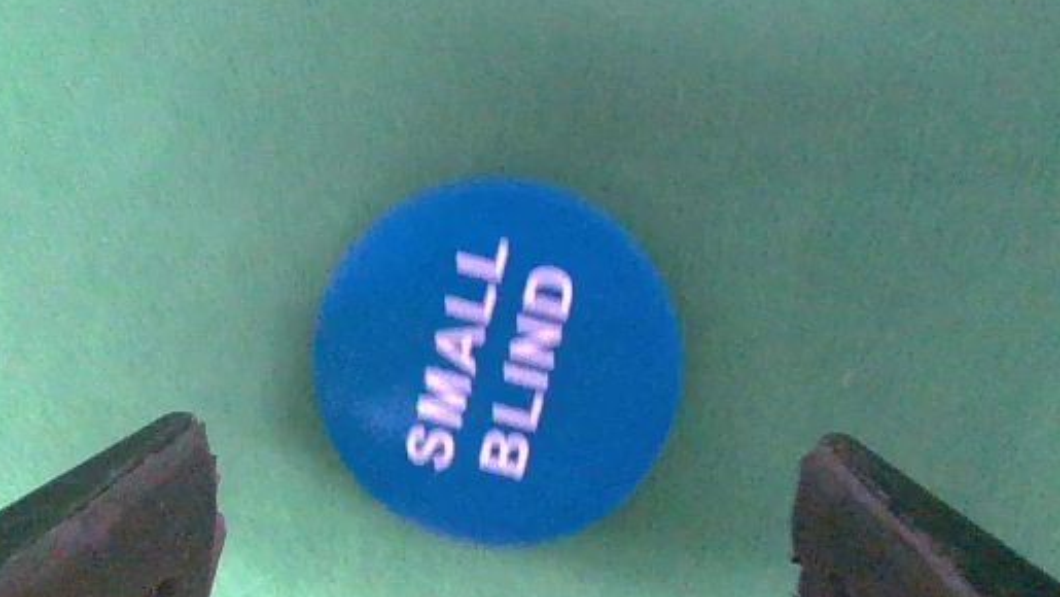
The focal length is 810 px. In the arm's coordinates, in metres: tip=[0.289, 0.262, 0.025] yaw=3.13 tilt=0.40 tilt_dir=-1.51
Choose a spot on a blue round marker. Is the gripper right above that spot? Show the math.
Blue round marker: pixel (497, 353)
Where the gripper would land: (517, 441)
Gap right in the image: about -0.003 m
Gap up in the image: about 0.012 m
Image right, in the arm's axes = (cos(yaw), sin(yaw)) = (cos(3.13), sin(3.13)) = (-1.000, 0.012)
Image up, in the arm's axes = (-sin(yaw), cos(yaw)) = (-0.012, -1.000)
Move = gap right * image right + gap up * image up = -0.003 * (-1.000, 0.012) + 0.012 * (-0.012, -1.000) = (0.003, -0.012) m
Goal = tip + move = (0.289, 0.262) + (0.003, -0.012) = (0.292, 0.250) m
Length of the move = sqrt(0.003^2 + (-0.012)^2) = 0.012 m
Lined up (within 0.02 m)? 0.012 < 0.02, so yes
